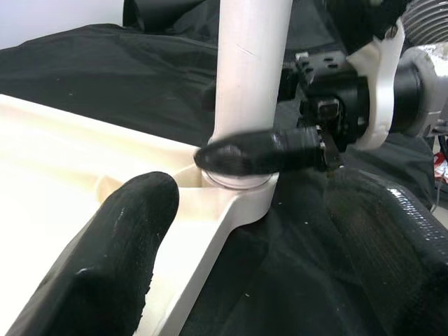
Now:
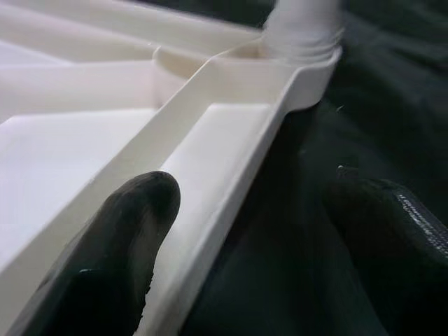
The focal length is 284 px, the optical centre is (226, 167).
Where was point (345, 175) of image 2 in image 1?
on the gripper
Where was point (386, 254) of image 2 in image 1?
on the gripper
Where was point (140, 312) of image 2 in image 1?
on the gripper
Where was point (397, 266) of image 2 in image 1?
on the gripper
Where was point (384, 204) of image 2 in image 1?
on the gripper
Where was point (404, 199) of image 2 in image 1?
on the gripper
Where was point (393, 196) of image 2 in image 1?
on the gripper
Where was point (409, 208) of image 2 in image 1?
on the gripper
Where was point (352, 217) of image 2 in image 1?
on the gripper
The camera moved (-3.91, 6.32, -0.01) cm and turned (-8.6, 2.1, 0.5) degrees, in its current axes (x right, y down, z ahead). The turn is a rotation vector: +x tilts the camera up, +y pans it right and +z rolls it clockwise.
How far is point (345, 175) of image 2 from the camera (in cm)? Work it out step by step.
Match in image 1: it moves with the camera, so can't triangulate
Depth ~ 9.1 cm
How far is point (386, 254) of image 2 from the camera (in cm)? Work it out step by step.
Match in image 1: it moves with the camera, so can't triangulate
Depth ~ 6.8 cm
